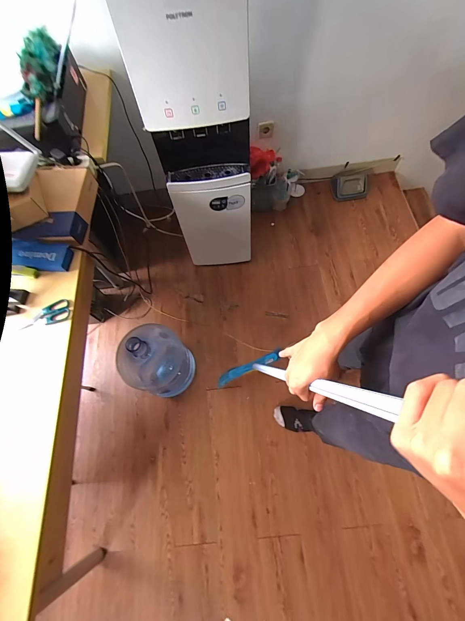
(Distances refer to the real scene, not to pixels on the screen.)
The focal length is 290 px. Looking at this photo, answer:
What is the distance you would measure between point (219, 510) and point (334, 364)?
1.072 meters

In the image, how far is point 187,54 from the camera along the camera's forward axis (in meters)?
0.754

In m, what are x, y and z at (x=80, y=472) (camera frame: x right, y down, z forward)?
(-0.665, 0.707, 1.263)

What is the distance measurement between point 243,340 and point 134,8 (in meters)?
1.197

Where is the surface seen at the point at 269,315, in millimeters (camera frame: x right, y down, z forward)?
(192, 24, 1511)

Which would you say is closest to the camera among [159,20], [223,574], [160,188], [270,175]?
[159,20]

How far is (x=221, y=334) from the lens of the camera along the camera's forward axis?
1.488 meters

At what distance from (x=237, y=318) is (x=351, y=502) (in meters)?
0.937

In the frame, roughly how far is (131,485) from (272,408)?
0.698 metres

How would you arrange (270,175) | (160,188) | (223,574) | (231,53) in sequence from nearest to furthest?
(231,53) < (223,574) < (270,175) < (160,188)

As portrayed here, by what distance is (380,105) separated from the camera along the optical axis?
1.401 meters

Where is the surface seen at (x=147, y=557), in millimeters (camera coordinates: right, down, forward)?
(-337, 977, 1141)

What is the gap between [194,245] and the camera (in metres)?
1.470

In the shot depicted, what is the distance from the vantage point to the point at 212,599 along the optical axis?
109.0cm

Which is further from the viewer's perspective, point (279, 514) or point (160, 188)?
point (160, 188)

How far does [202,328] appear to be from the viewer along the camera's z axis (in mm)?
1505

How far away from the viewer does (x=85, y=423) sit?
1340 millimetres

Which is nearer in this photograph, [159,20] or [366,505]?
[159,20]

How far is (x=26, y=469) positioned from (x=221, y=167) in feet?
3.581

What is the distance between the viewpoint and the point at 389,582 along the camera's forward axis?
1082 millimetres

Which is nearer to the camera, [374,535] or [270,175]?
[374,535]

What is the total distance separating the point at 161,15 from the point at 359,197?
140.1 cm

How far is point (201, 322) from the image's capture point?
152.3 centimetres
